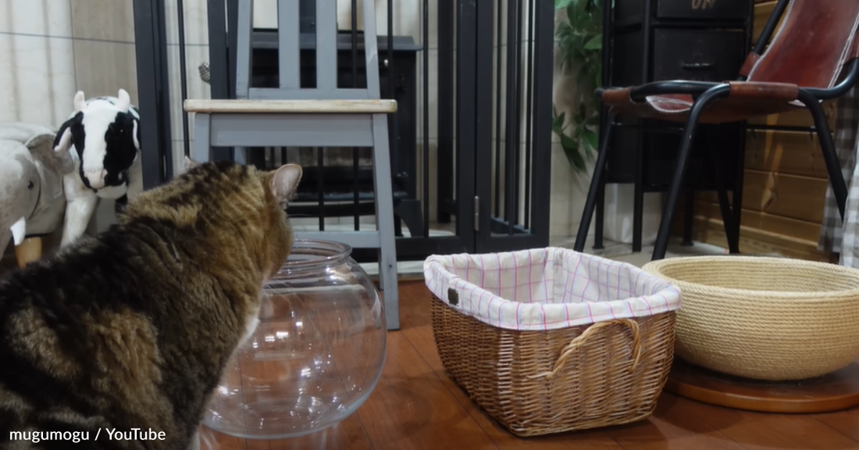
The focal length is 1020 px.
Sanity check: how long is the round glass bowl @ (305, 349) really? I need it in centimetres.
Around 29.5 cm long.
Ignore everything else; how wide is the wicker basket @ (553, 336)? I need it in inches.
It measures about 13.7 in.
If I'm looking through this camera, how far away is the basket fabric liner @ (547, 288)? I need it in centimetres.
176.5 cm, roughly.
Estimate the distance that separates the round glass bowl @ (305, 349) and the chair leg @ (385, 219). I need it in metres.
That's roughly 0.444 m.
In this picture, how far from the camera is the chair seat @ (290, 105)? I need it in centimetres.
That's 176.1 cm.
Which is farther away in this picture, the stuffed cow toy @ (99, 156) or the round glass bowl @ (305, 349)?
The stuffed cow toy, I'd say.
